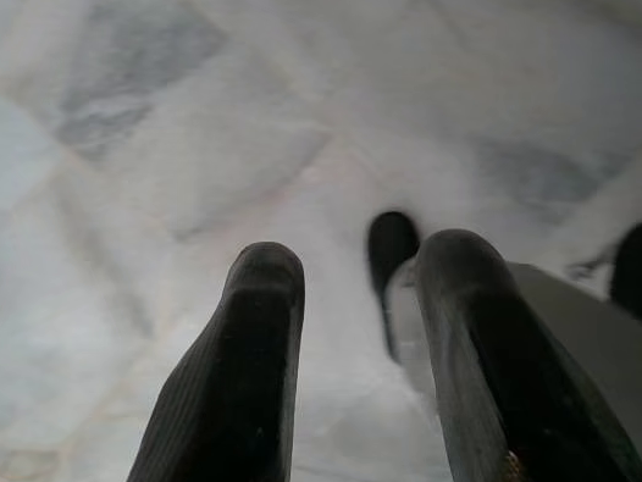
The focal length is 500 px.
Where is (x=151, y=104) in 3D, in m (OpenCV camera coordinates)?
(-0.222, -0.179, 0.650)

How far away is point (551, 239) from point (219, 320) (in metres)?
0.618

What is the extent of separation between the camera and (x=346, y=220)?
2.103 ft

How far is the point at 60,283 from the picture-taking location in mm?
695

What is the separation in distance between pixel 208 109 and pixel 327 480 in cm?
52.7

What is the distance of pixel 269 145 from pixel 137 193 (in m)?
0.191

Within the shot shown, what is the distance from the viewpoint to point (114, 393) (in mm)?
705

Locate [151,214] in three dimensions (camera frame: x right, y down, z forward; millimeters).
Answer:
(-227, -36, 667)

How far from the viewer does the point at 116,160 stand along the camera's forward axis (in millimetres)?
665

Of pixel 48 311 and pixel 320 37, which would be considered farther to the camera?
pixel 48 311

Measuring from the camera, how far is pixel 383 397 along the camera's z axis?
66.1 centimetres

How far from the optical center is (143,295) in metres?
0.682

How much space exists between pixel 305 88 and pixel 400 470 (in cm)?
52.3

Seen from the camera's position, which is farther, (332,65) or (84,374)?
(84,374)

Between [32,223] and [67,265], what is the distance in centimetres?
7.6

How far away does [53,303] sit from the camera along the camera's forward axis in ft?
2.296

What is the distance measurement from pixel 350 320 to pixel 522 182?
0.921ft

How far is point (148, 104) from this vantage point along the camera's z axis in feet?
2.136

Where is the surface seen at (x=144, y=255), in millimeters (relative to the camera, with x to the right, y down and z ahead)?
(-239, 20, 675)

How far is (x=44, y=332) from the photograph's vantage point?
70.7 centimetres
